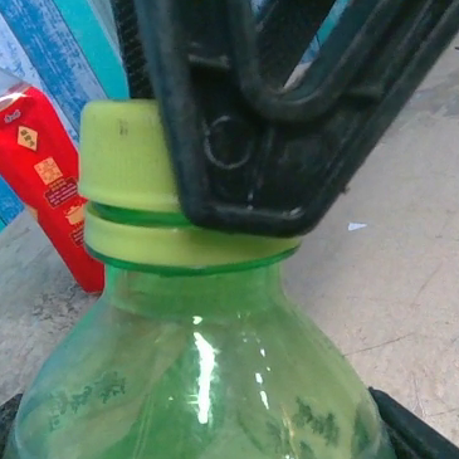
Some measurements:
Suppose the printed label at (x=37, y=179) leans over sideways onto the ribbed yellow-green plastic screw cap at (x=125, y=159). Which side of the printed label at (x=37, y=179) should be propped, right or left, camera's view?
right

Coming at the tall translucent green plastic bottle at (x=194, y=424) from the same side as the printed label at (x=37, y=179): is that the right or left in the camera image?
left

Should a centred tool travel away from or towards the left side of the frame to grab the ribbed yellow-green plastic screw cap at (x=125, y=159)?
towards

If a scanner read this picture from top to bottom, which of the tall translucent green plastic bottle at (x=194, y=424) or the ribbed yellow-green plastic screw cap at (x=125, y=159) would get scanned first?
the ribbed yellow-green plastic screw cap

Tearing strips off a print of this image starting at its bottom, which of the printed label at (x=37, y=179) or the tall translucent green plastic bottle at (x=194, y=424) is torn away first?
the tall translucent green plastic bottle

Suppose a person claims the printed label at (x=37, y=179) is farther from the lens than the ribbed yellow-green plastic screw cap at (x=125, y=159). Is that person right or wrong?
right

